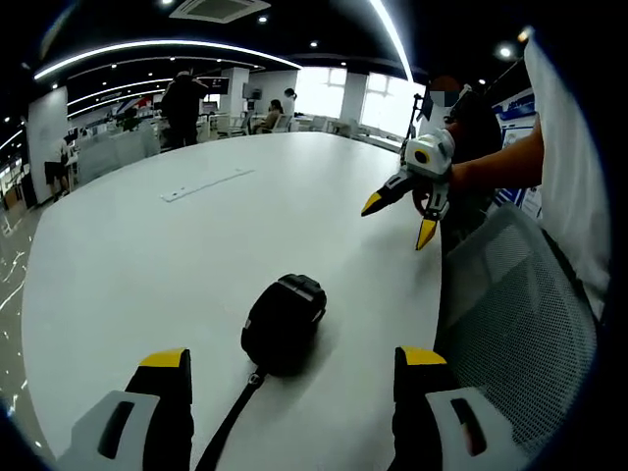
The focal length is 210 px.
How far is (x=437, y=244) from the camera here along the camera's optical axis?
1.380 feet

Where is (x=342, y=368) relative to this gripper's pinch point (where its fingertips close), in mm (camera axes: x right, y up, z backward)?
(38, -67, -77)

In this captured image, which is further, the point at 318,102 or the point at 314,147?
the point at 318,102

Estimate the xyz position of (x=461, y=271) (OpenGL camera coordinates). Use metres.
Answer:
(0.310, -0.043, -0.321)

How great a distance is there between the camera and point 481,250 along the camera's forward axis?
0.30 m

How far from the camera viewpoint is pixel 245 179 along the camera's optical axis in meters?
0.55

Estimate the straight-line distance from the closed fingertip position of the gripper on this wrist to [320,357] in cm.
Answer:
10.3

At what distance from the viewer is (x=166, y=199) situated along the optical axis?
417 mm

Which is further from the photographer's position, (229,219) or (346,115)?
(346,115)

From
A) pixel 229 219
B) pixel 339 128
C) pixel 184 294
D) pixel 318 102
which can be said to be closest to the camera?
pixel 184 294

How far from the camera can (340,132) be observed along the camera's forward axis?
4525 mm

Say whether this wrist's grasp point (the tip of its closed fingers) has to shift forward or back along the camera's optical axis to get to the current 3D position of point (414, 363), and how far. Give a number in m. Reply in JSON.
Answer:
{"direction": "back", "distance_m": 0.036}

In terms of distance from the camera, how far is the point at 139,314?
0.19m

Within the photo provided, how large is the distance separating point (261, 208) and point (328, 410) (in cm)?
37.9

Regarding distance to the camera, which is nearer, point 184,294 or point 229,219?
point 184,294

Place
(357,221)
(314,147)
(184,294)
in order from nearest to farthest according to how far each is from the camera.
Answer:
(184,294), (357,221), (314,147)

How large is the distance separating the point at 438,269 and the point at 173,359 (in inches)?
16.72

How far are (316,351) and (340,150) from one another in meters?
1.13

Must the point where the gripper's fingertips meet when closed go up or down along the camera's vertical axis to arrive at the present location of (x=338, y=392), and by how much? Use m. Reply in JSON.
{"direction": "down", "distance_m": 0.083}

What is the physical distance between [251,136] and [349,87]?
5.12m

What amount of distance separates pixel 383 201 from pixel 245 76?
6942mm

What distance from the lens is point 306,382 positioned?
0.18 m

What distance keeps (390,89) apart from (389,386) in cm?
608.7

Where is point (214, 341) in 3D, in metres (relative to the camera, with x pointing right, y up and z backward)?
(-0.096, -0.100, -0.194)

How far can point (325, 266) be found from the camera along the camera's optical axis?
313mm

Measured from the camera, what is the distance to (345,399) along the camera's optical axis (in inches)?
6.46

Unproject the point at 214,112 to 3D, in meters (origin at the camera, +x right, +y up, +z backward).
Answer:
(-1.820, 2.801, -3.297)
